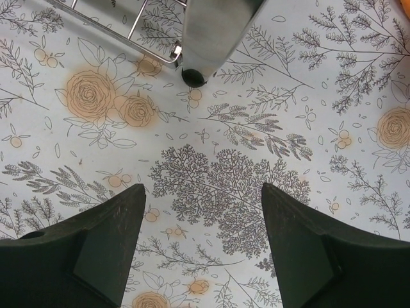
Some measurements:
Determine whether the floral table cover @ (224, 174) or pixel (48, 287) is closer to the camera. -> Pixel (48, 287)
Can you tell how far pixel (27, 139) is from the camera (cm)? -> Approximately 21.5 cm
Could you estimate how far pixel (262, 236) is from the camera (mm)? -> Approximately 252 mm
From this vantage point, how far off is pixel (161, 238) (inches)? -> Approximately 9.7 in
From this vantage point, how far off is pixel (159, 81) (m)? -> Approximately 0.212 m
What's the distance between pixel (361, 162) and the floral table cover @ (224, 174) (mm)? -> Approximately 134 mm
